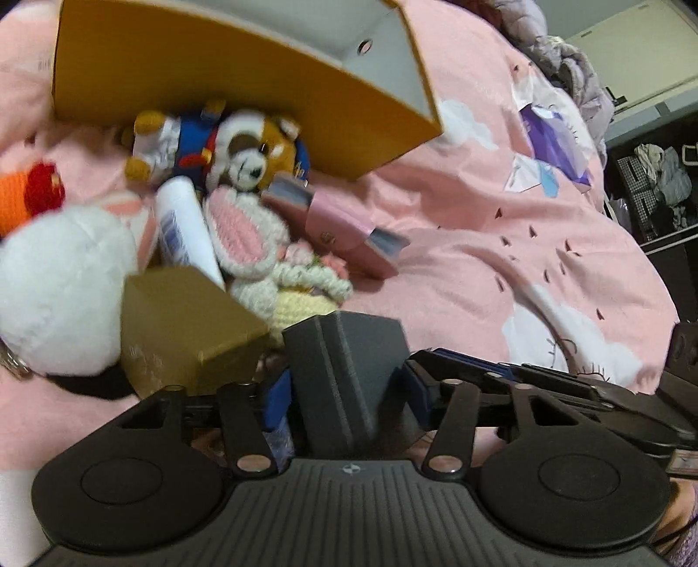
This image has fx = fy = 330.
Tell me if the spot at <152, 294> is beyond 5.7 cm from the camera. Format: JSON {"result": true}
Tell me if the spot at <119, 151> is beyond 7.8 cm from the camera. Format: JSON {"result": true}
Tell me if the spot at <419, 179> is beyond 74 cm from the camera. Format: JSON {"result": false}
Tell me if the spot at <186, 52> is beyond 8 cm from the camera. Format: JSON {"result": true}
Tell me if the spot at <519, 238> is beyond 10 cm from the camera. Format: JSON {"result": true}
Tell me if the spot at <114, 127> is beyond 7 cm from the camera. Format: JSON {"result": true}
